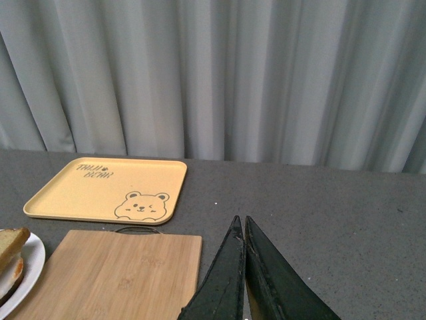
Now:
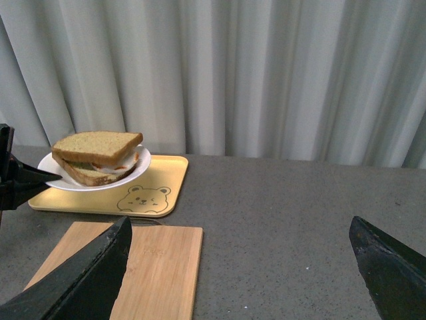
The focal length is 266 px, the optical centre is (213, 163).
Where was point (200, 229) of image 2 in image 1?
[199, 237]
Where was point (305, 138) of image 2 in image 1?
[306, 142]
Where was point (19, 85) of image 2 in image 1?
[15, 88]
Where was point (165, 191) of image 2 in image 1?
[163, 197]
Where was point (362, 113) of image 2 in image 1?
[363, 117]
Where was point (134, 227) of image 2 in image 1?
[131, 235]
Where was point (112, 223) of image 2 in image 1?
[109, 232]
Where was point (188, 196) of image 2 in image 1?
[187, 202]
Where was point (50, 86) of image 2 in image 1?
[46, 90]
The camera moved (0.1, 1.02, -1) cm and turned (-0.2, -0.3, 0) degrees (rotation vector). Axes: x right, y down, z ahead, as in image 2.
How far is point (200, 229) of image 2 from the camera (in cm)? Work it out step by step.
Match in image 1: (199, 237)
Lens distortion: small
Corrected for the turn = (199, 237) rotated by (0.2, 0.3, 0) degrees = (200, 236)
Parallax in y = 236 − 229 = 7 px, too small to triangulate
Depth ≈ 47.0 cm
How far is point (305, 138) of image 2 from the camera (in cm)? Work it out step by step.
Match in image 1: (306, 142)
Lens distortion: small
Corrected for the turn = (306, 142) rotated by (0.2, 0.3, 0) degrees = (308, 141)
Parallax in x = 308 − 305 = 3 px, too small to triangulate
Depth ≈ 69.7 cm
